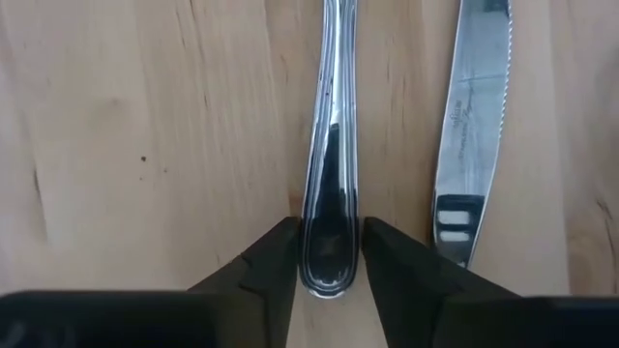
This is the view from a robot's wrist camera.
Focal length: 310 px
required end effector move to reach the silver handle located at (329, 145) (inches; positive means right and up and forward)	(-0.2, 1.3, -0.5)
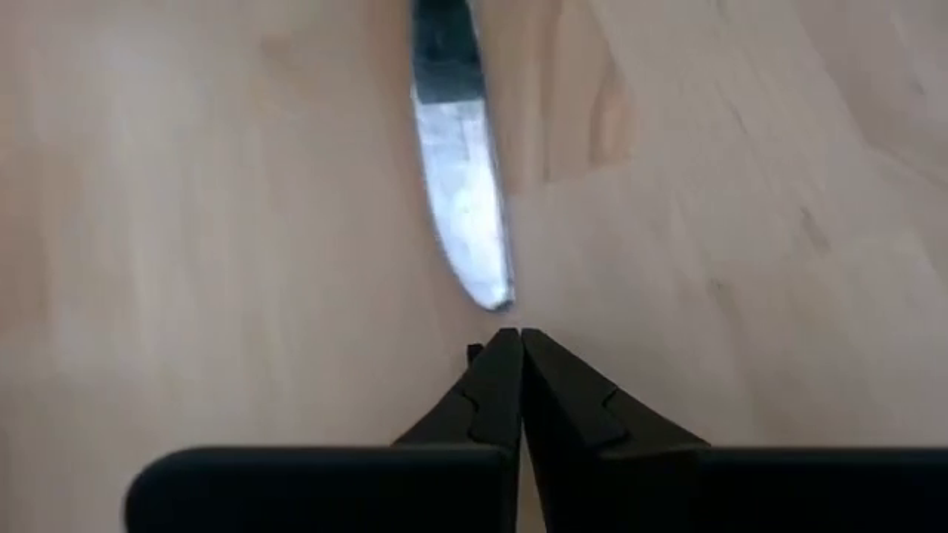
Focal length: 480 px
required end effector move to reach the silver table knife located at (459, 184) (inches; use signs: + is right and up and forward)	(-0.6, 1.4, 0.7)
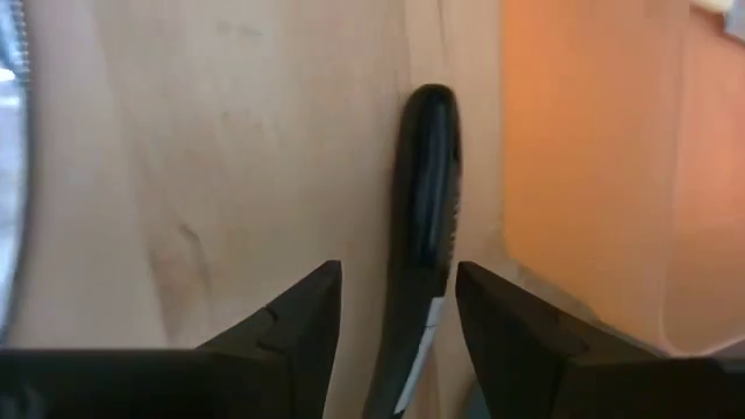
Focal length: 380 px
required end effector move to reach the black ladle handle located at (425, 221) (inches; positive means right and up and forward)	(0.3, 0.4, 0.6)
